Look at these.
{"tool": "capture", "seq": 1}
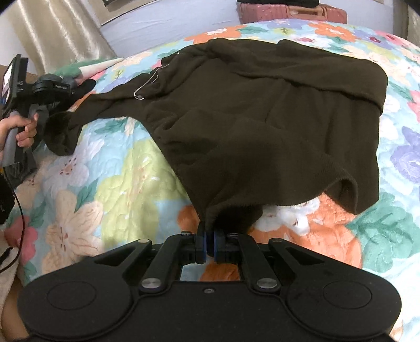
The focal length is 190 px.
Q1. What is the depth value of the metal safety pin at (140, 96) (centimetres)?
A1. The camera is 30.2 centimeters from the metal safety pin at (140, 96).

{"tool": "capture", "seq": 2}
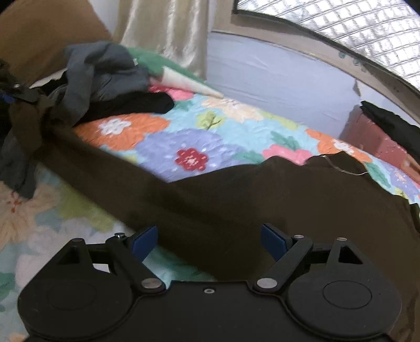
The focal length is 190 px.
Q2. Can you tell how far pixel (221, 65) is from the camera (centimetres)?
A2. 73.7 centimeters or so.

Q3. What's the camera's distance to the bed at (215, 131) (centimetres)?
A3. Depth: 33.8 centimeters.

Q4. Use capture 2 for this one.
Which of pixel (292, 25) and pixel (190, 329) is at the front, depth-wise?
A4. That would be pixel (190, 329).

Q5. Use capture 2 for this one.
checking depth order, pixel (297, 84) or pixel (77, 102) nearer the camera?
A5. Pixel (77, 102), I think.

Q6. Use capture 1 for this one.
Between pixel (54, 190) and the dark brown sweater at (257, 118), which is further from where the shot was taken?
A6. It's pixel (54, 190).

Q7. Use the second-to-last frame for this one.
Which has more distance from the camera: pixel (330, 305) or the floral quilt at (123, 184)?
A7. The more distant is the floral quilt at (123, 184).

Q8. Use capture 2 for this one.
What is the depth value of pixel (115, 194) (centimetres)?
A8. 20.5 centimeters or so.

